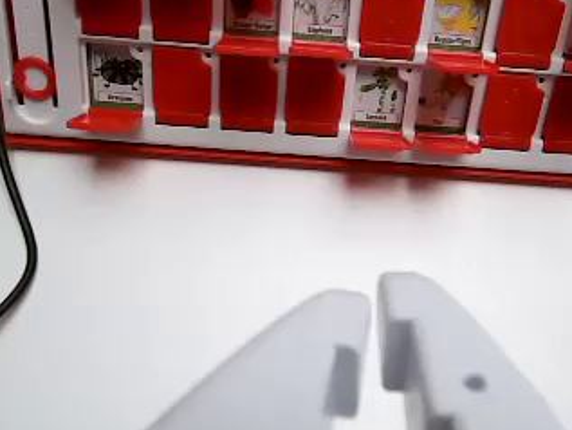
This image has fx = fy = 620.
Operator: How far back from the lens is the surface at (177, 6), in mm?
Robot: 283 mm
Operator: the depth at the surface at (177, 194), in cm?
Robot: 30.7 cm
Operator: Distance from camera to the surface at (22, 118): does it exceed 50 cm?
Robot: no
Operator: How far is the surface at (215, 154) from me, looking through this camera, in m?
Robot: 0.313 m
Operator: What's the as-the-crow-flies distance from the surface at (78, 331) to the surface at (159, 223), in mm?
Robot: 61 mm
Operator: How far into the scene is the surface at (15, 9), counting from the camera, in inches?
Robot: 11.2 in
